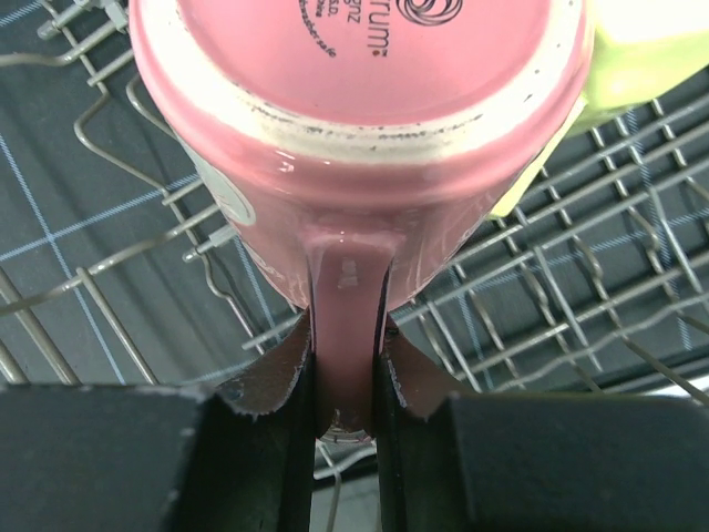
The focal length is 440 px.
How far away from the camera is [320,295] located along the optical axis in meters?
0.091

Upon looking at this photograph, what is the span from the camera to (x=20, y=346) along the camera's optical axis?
0.263 metres

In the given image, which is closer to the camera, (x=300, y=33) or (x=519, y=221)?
(x=300, y=33)

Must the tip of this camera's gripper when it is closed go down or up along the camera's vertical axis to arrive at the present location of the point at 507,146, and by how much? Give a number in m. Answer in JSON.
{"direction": "up", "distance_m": 0.039}

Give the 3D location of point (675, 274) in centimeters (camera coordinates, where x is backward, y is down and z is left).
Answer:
(-20.6, 0.4, -15.3)

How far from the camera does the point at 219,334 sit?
24.8 cm

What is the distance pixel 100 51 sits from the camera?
221 millimetres

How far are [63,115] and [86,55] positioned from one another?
3.4 centimetres

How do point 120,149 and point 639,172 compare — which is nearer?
point 639,172

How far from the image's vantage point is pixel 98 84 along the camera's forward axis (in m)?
0.223

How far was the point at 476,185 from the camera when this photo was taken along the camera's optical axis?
0.076 metres

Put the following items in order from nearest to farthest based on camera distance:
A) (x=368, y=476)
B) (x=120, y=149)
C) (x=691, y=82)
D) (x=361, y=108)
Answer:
(x=361, y=108), (x=691, y=82), (x=120, y=149), (x=368, y=476)

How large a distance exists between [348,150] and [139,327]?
8.95 inches

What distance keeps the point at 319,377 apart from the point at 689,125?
20.4 centimetres

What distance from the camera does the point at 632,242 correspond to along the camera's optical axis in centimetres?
20.8

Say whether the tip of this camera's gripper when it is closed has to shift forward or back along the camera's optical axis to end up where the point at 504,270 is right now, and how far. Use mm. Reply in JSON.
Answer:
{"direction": "forward", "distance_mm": 66}

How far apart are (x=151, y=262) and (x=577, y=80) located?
22.9cm

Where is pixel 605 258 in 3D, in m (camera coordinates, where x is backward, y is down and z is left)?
(-0.211, -0.003, -0.122)

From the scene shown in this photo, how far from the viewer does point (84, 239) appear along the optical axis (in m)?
0.244

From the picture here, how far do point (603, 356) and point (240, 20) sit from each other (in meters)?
0.225

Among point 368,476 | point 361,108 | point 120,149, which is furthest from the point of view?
point 368,476

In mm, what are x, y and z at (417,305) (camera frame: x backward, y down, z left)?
(-225, 21, -31)

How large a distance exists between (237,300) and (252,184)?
17.7cm

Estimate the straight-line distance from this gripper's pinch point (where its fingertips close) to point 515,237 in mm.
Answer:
107

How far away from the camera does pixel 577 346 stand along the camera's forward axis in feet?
0.725

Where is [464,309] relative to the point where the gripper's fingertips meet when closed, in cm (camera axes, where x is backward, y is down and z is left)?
(-7.3, 0.5, -5.8)

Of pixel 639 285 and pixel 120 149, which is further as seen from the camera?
pixel 120 149
